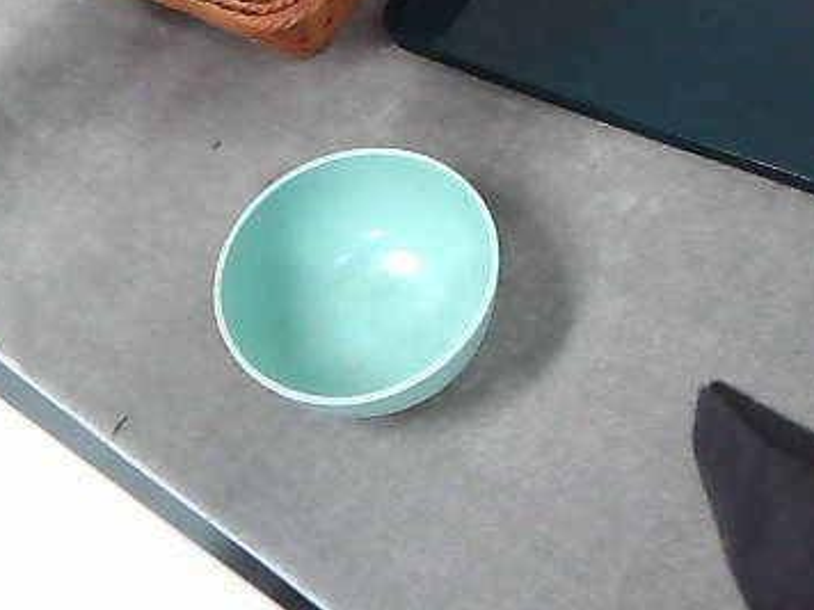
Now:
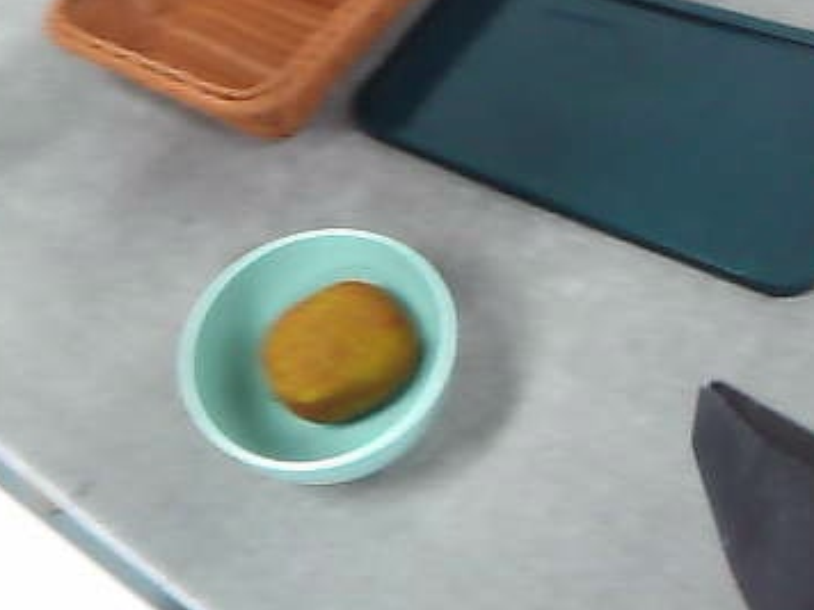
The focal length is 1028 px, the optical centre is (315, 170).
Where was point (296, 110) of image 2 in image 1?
[323, 24]
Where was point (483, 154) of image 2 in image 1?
[527, 62]
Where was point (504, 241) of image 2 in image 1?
[551, 154]
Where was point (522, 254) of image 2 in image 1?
[572, 168]
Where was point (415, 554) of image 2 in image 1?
[464, 485]
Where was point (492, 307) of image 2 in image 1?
[540, 225]
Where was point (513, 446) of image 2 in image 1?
[566, 371]
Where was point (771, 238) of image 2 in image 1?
out of view
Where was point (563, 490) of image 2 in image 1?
[620, 416]
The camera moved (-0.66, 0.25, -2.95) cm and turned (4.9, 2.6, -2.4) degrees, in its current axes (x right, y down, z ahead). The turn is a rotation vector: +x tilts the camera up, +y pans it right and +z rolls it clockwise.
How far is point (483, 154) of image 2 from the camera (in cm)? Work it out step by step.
Match in image 1: (527, 62)
Lens distortion: small
With the camera's turn undone = (527, 62) rotated by (-4.9, -2.6, 2.4) degrees = (480, 159)
Parallax in y = 159 - 154 = 5 px, too small to triangulate
Depth: about 56.2 cm
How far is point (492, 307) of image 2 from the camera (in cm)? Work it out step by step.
Match in image 1: (540, 225)
Lens distortion: small
With the camera's turn undone = (540, 225) rotated by (-4.9, -2.6, 2.4) degrees = (489, 321)
Parallax in y = 321 - 307 = 14 px
Pixels from centre = 321 - 170 = 151 px
Depth = (focal length * move down - pixels from centre * move ahead) / parallax = (1028 * 0.25 - 151 * (-2.95)) / 14 = (257 - (-445.45)) / 14 = 702.45 / 14 = 50.2 cm
